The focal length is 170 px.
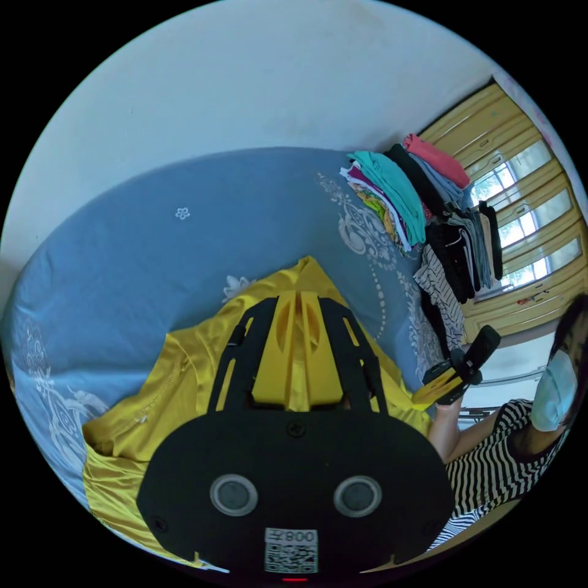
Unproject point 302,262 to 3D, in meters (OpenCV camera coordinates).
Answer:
(0.012, -0.069, 0.325)

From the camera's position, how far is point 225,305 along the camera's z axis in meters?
0.239

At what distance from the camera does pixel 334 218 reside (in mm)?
430

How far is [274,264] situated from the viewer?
0.311 metres

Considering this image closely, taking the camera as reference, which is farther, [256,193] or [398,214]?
[398,214]

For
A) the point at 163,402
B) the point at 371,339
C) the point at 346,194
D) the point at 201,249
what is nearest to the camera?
the point at 163,402

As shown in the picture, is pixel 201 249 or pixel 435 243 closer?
pixel 201 249

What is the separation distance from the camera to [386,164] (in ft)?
1.509

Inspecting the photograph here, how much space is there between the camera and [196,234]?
253 millimetres

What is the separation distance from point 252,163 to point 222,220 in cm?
21.4

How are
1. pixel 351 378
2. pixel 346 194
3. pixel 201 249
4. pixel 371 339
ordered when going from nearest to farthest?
pixel 351 378 < pixel 201 249 < pixel 371 339 < pixel 346 194

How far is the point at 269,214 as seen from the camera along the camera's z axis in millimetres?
334

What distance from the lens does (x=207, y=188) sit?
0.278 m

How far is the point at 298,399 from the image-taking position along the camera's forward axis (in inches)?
10.15

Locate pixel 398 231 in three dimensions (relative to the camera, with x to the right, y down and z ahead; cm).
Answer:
(36.5, -23.7, 52.0)

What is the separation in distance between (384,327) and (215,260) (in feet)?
1.369

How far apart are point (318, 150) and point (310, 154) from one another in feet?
0.266

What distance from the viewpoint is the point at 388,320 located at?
42.5 centimetres

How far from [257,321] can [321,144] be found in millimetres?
776

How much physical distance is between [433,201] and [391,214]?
1.576ft

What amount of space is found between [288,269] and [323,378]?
26.0 centimetres

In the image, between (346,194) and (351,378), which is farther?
(346,194)

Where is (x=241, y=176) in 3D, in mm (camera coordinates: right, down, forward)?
(-127, -281, 324)
